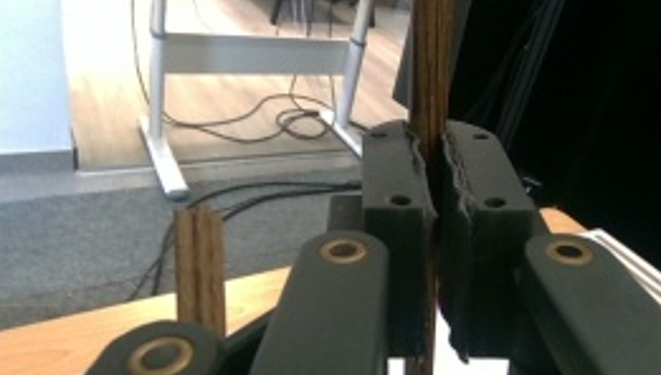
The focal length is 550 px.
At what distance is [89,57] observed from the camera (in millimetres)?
2515

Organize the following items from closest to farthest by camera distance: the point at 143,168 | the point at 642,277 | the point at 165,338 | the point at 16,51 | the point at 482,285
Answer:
the point at 165,338
the point at 482,285
the point at 642,277
the point at 16,51
the point at 143,168

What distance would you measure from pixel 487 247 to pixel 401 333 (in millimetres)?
20

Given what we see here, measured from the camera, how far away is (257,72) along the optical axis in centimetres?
203.7

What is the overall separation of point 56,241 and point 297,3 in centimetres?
242.0

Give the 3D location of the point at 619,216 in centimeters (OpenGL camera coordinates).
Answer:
(86.1, -8.8, -155.2)

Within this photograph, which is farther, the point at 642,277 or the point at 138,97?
the point at 138,97

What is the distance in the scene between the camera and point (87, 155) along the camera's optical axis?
1844 mm

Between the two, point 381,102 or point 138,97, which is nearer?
point 138,97

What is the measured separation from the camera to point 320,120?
7.806ft

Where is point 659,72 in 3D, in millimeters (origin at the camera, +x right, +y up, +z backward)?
(899, 315, -1399)

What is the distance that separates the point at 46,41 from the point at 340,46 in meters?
1.007

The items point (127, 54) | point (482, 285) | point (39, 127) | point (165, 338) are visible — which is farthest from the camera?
point (127, 54)

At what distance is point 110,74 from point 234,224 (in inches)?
44.30

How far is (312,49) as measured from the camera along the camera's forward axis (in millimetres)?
2079

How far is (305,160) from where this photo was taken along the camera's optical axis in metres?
2.074

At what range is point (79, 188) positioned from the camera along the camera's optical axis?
1.706 meters

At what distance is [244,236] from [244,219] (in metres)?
0.087

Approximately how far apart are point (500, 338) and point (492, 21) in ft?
6.063

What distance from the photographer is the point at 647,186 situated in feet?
4.798

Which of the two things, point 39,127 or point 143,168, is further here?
point 143,168

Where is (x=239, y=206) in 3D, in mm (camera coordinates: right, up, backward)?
(-278, -58, -1754)

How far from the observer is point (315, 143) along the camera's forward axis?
2.208m
